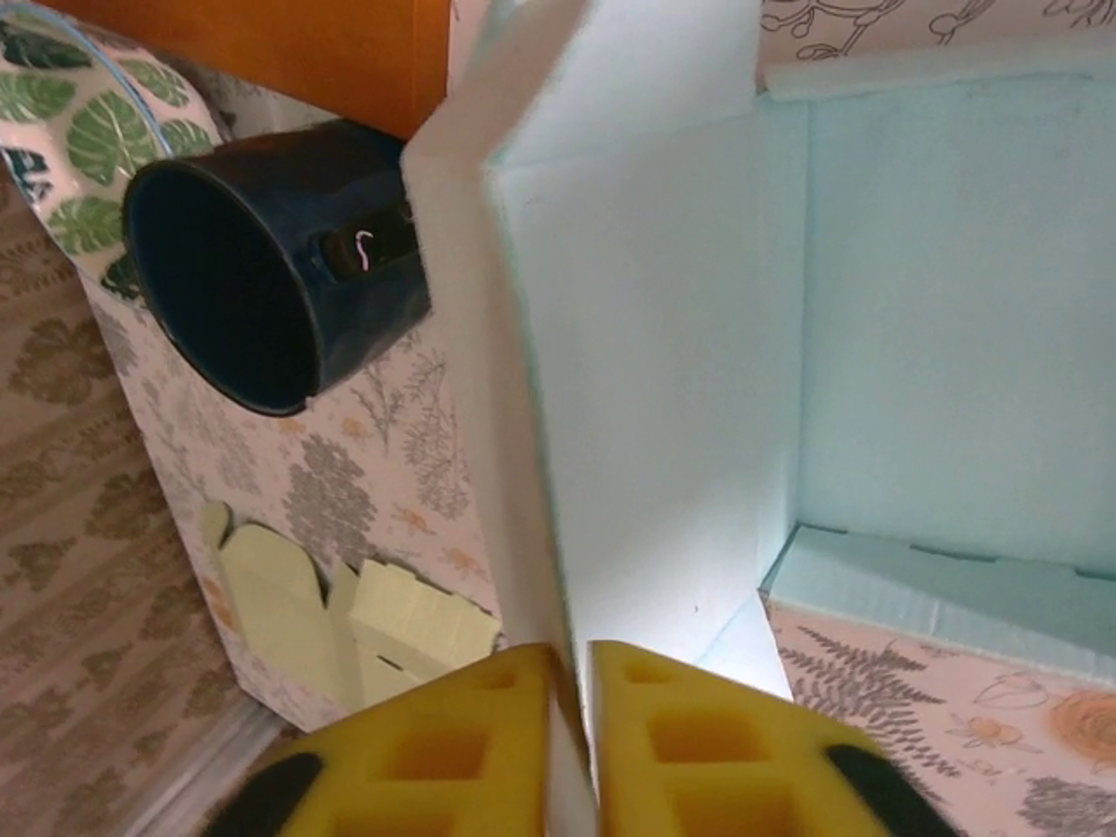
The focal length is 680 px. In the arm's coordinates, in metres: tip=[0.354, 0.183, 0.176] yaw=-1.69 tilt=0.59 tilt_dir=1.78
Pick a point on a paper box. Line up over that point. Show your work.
Paper box: pixel (780, 335)
Spot straight below the gripper: (608, 623)
Offset right in the picture ≈ -0.009 m, ignoring height (the point only appears right of the landing spot because of the viewpoint)
Offset up in the picture ≈ -0.008 m, ignoring height (the point only appears above the landing spot because of the viewpoint)
Picture right, in the arm's axes = (cos(yaw), sin(yaw)) = (cos(-1.69), sin(-1.69)) = (-0.119, -0.993)
Picture up, in the arm's axes = (-sin(yaw), cos(yaw)) = (0.993, -0.119)
Move = offset right · picture right + offset up · picture up = -0.009 · (-0.119, -0.993) + (-0.008) · (0.993, -0.119) = (-0.007, 0.010) m
Goal = tip + move = (0.354, 0.183) + (-0.007, 0.010) = (0.347, 0.193) m
Length of the move = √((-0.007)² + 0.010²) = 0.012 m
Lined up before moving (within 0.02 m)? 0.012 < 0.02, so yes
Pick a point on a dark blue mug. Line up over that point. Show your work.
Dark blue mug: pixel (272, 244)
Spot straight below the gripper: (608, 623)
Offset right in the picture ≈ -0.141 m
Offset up in the picture ≈ 0.011 m
Picture right, in the arm's axes = (cos(yaw), sin(yaw)) = (cos(-1.69), sin(-1.69)) = (-0.119, -0.993)
Picture up, in the arm's axes = (-sin(yaw), cos(yaw)) = (0.993, -0.119)
Move = offset right · picture right + offset up · picture up = -0.141 · (-0.119, -0.993) + 0.011 · (0.993, -0.119) = (0.028, 0.139) m
Goal = tip + move = (0.354, 0.183) + (0.028, 0.139) = (0.382, 0.322) m
Length of the move = √(0.028² + 0.139²) = 0.142 m
Lined up before moving (within 0.02 m)? 0.142 ≥ 0.02, so no
